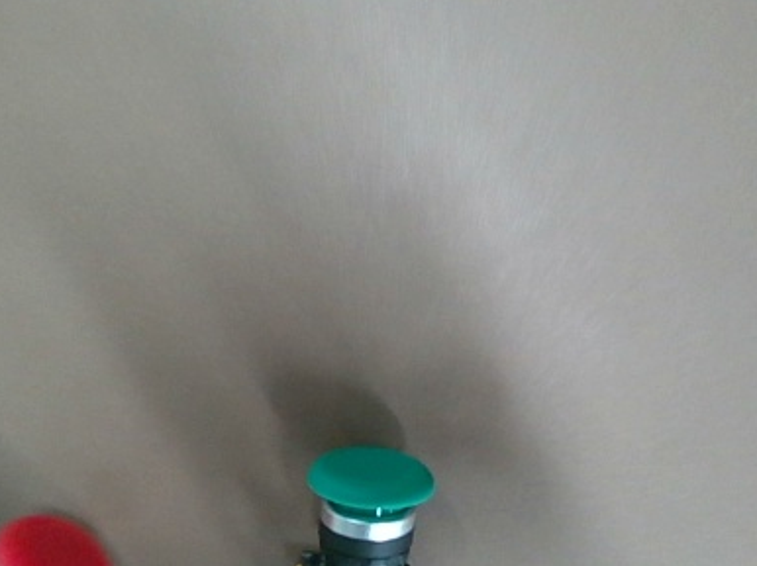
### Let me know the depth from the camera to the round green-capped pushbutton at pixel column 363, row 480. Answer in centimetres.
22.8 cm

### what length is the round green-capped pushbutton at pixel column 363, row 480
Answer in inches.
1.5 in

